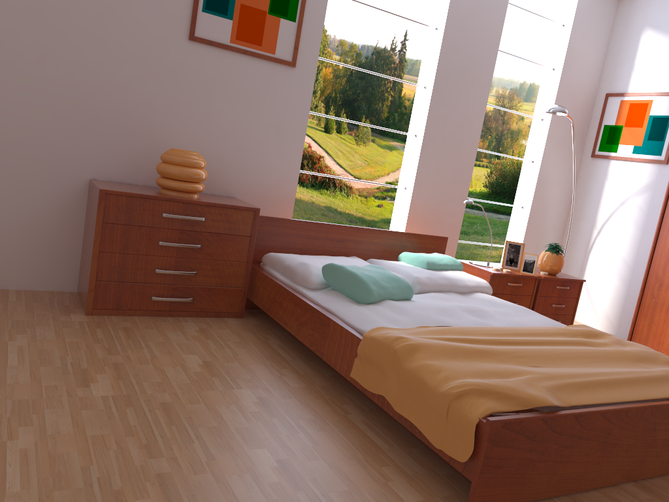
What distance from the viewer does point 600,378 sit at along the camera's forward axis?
2108mm

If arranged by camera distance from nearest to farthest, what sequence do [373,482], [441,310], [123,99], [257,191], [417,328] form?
[373,482], [417,328], [441,310], [123,99], [257,191]

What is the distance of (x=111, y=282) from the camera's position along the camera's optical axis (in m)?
2.84

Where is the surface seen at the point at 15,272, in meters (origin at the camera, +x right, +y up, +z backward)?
(-1.65, -0.11, -2.99)

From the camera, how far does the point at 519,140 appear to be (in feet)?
21.2

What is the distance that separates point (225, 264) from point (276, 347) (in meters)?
0.56

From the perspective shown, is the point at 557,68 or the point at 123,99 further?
the point at 557,68

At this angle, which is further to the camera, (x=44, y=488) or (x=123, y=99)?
(x=123, y=99)

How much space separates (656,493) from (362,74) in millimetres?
4822

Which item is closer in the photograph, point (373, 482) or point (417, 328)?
point (373, 482)

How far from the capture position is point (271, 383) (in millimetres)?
2388

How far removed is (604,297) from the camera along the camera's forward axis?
4.56 m

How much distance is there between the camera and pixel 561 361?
2.27m

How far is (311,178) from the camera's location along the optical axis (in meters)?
5.99

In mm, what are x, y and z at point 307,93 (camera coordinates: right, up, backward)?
(-166, 964, -3541)

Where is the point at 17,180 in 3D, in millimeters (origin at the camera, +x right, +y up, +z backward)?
(-1587, 352, -2904)

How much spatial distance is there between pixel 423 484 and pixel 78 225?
2.25 metres

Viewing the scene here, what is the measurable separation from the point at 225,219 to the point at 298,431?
137 centimetres

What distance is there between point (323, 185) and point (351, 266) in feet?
10.7

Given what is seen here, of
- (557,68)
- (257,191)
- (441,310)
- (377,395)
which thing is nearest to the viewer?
(377,395)

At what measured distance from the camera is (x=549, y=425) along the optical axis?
1776mm

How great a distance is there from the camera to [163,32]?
308 centimetres

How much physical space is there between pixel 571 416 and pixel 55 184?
8.61 ft
